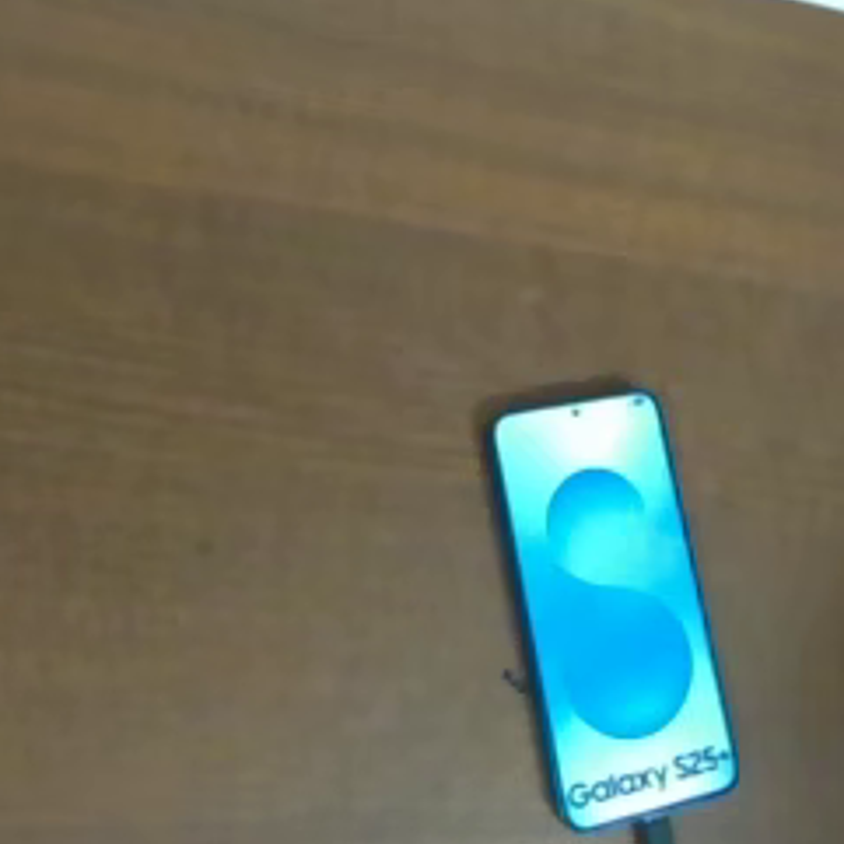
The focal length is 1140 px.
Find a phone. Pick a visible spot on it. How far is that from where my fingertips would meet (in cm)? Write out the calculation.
Where the fingertips would meet: at (394, 674), depth ≈ 9.5 cm
Phone: at (632, 705), depth ≈ 43.6 cm
Forward = object depth - fingertip depth = 43.6 - 9.5 = 34.1 cm
Right of the fingertips ≈ 8.8 cm
Down from the fingertips ≈ 13.3 cm
Total distance = √(forward² + right² + down²) = √(34.1² + 8.8² + 13.3²) = 37.6 cm
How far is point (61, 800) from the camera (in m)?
0.382
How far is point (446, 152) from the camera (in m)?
0.485
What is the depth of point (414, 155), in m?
0.481
